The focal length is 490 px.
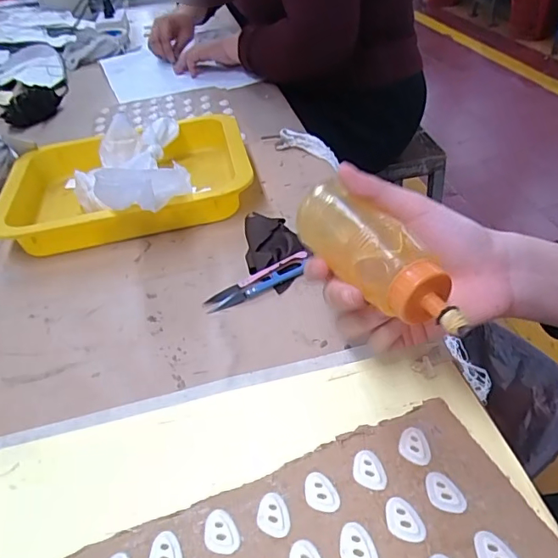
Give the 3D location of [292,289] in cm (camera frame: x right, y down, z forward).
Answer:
(1.2, 1.0, 40.7)

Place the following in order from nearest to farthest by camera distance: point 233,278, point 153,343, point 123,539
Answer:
point 123,539
point 153,343
point 233,278

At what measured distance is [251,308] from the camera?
39.6 cm

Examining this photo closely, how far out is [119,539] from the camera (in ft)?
0.87

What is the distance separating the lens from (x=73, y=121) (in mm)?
856

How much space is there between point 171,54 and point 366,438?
91.7 cm

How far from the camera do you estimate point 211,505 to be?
272mm

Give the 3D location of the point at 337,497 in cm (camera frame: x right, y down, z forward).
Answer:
(3.3, 12.1, 26.4)

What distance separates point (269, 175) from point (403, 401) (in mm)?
320

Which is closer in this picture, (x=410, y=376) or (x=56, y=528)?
(x=56, y=528)

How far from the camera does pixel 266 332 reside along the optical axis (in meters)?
0.37

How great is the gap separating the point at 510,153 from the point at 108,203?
1898 mm

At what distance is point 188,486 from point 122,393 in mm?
91

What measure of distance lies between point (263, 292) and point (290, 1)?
674mm

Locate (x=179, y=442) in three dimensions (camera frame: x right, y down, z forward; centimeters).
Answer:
(-6.3, 10.4, 30.9)

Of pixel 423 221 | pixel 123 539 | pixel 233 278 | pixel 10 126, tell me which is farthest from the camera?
pixel 10 126

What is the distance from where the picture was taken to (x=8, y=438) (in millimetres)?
326

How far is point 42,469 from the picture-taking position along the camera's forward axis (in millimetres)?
305

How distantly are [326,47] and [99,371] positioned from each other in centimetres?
86.7

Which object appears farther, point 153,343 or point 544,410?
point 544,410

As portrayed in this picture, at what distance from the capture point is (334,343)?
357 mm

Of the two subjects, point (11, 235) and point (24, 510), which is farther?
point (11, 235)

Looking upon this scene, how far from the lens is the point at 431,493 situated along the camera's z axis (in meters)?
0.26
